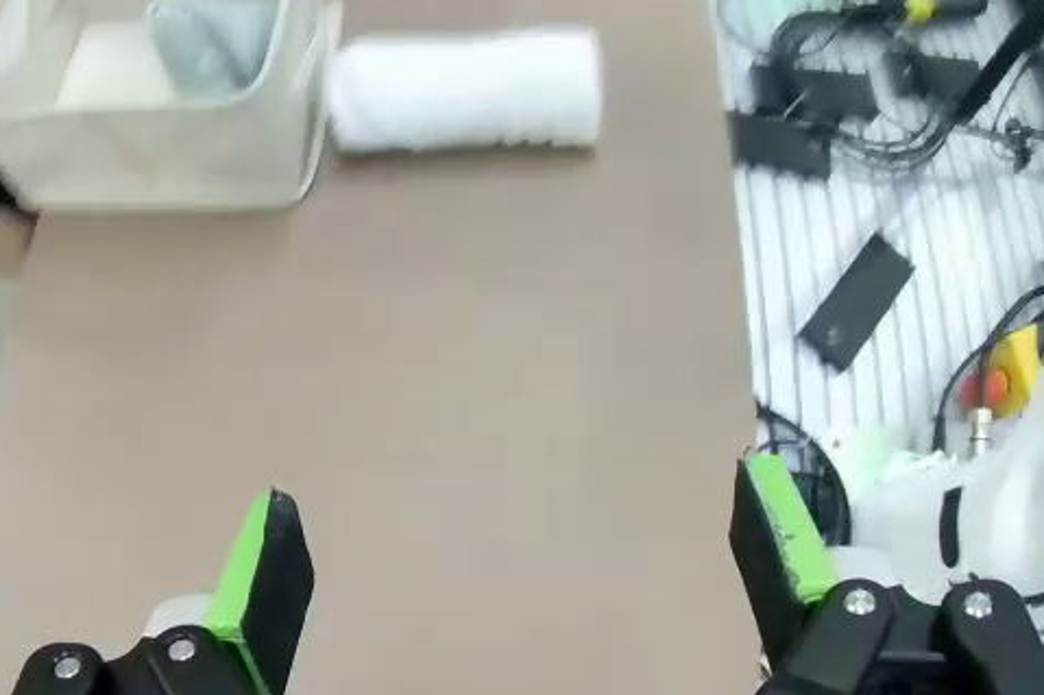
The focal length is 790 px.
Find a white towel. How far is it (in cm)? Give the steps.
Position in the image: (508, 88)
Edges: (330, 94), (600, 85)
Apparent size = sqrt((600 - 330)^2 + (94 - 85)^2) = 270 px
Real size: about 20.4 cm
Depth = focal length * real size / apparent size = 790 * 20.4 / 270 = 59.7 cm
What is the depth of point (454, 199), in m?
0.62
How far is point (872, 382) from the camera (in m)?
0.68
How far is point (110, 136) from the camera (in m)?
0.55
